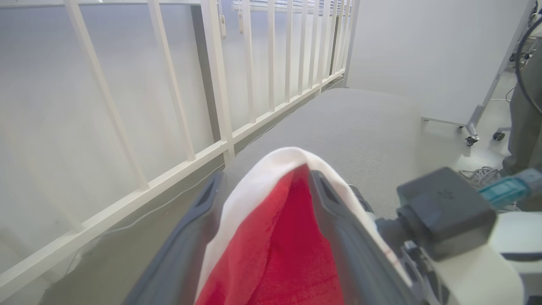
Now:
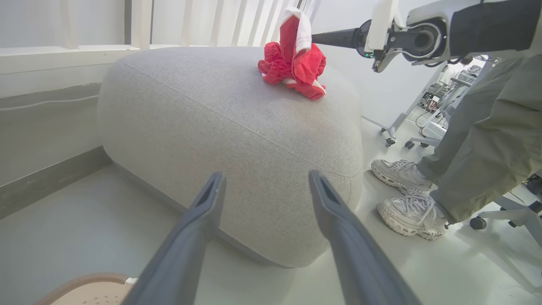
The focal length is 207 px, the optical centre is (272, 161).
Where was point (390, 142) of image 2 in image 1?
[471, 140]
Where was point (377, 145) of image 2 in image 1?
[457, 145]
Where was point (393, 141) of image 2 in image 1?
[474, 139]
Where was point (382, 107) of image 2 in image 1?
[451, 104]
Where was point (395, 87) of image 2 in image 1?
[460, 80]
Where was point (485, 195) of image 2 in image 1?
out of view
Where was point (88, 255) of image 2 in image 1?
out of view
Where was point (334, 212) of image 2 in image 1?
on the gripper
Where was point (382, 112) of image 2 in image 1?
[454, 108]
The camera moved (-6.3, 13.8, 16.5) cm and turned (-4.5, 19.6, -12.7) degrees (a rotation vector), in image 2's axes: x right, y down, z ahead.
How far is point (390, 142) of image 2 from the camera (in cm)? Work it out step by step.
In image 1: (471, 140)
Lens distortion: too large to triangulate
Depth by eye ≈ 164.6 cm
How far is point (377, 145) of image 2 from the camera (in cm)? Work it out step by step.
In image 1: (457, 145)
Lens distortion: too large to triangulate
Depth by eye ≈ 162.8 cm
